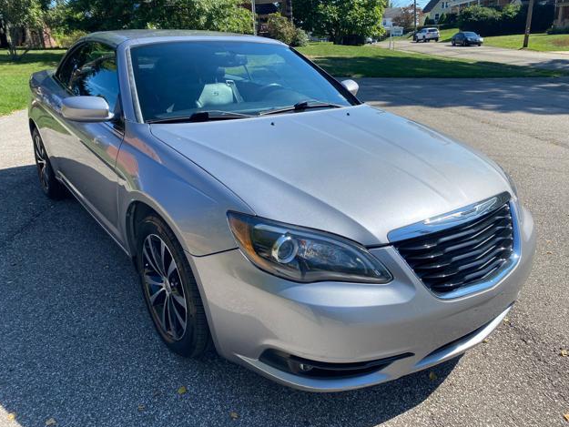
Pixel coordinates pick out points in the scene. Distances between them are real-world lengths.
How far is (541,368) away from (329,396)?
1.15 metres

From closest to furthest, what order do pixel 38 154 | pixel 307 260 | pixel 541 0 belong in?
pixel 307 260
pixel 38 154
pixel 541 0

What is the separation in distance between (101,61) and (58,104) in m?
0.69

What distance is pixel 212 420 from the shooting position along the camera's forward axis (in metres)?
2.17

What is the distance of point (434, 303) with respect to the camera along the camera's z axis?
195 centimetres

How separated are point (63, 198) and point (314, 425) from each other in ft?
12.4

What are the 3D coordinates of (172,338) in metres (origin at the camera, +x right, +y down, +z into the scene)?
(-0.59, 0.66, 2.53)

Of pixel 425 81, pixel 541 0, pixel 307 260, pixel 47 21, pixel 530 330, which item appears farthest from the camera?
pixel 541 0

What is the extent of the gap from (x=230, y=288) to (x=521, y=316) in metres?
1.97

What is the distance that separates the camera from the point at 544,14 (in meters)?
57.6

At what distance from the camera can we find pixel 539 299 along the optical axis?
10.3 ft

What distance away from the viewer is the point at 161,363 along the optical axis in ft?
8.32

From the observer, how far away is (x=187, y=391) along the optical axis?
234 centimetres

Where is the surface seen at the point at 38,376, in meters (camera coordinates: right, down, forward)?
(-1.25, 0.83, 2.44)

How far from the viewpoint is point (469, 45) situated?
47627mm

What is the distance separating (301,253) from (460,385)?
3.84 feet

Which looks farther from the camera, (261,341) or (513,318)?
(513,318)

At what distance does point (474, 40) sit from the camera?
154 ft

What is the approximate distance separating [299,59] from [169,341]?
2553 millimetres

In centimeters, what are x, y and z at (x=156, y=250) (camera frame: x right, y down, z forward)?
(-67, 20, 251)

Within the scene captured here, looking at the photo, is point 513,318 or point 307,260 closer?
point 307,260

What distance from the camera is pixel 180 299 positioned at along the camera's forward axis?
7.79 feet
